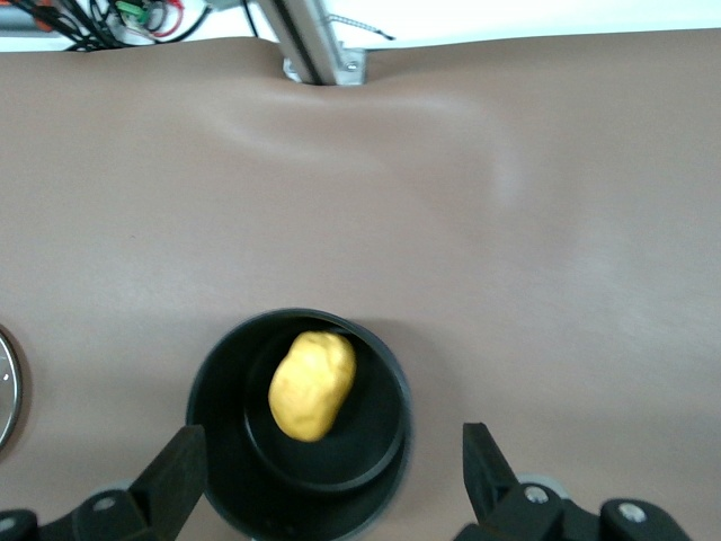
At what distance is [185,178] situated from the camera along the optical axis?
44.2 cm

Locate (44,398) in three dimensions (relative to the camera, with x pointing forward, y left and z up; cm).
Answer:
(44.6, 32.9, -13.0)

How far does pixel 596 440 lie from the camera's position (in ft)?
1.158

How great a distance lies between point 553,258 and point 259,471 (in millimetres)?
313

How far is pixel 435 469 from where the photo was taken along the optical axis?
0.371m

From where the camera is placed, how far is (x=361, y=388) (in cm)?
38.1

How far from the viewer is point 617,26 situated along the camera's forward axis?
0.386 metres

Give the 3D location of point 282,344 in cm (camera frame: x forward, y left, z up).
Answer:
(40.2, 7.5, -6.6)

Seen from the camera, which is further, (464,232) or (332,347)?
(464,232)

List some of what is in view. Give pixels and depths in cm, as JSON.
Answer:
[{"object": "potato", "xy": [313, 384], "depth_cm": 33.9}, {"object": "pot", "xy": [215, 452], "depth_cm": 34.8}]

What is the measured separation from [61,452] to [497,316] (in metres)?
0.448

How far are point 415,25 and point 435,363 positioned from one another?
0.322m

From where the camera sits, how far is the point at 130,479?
0.419 meters

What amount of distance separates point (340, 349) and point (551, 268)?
19.3 cm

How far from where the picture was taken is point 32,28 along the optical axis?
487 mm

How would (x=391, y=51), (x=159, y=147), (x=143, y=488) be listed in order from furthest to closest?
1. (x=159, y=147)
2. (x=391, y=51)
3. (x=143, y=488)

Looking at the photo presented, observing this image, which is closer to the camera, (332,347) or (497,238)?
(332,347)

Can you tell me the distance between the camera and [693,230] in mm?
359
